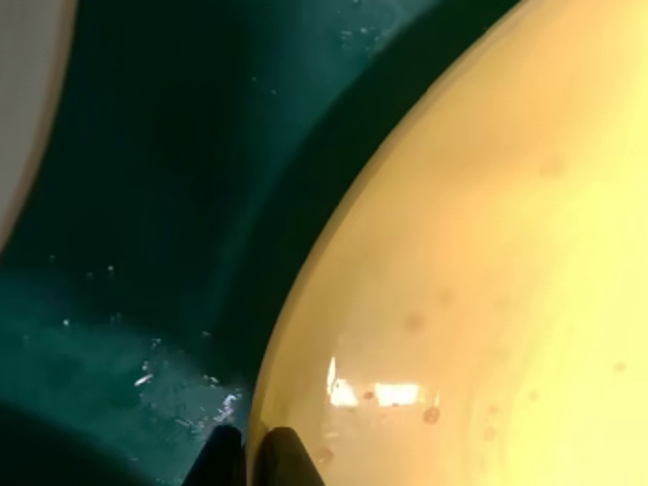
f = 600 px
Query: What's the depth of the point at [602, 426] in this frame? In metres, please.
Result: 0.122
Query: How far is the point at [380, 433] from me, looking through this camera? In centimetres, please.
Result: 11.3
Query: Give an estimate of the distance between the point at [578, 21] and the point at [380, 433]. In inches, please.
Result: 3.0
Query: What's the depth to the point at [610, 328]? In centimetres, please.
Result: 11.4
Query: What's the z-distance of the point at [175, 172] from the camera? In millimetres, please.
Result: 91
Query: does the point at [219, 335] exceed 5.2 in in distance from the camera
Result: no
